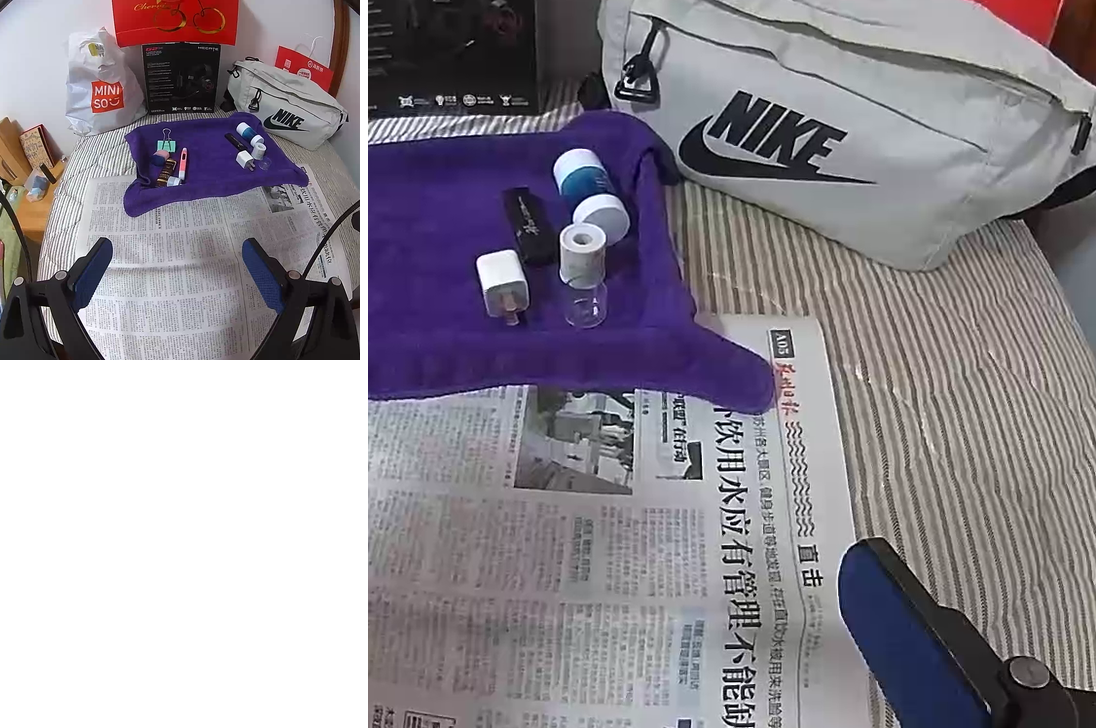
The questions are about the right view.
does the spread newspaper seen at (497,581) exceed 100 mm in distance from the camera

yep

Say the depth of the blue-white bottle seen at (582,175). (in mm) Tell me briefly.

387 mm, roughly.

From this vantage point, how far off is the black stick seen at (526,220) (mm)? Tell me briefly.

Somewhere near 382 mm.

Is the grey Nike bag seen at (848,115) farther from the camera than the white charger plug seen at (500,280)?

yep

closest to cam between the purple towel seen at (419,309) and the surface at (830,267)? Answer in a sentence.

It looks like the purple towel seen at (419,309) is nearer.

Please report the distance between the lens and the surface at (863,490). (in mm) Answer in a sentence.

It's about 323 mm away.

If you stretched a string from the purple towel seen at (419,309) straight to the spread newspaper seen at (497,581), how long would it be (mm)? Answer in a sentence.

My estimate is 182 mm.

Depth to the surface at (526,709), please. (in mm) Answer in a sentence.

Its depth is about 217 mm.

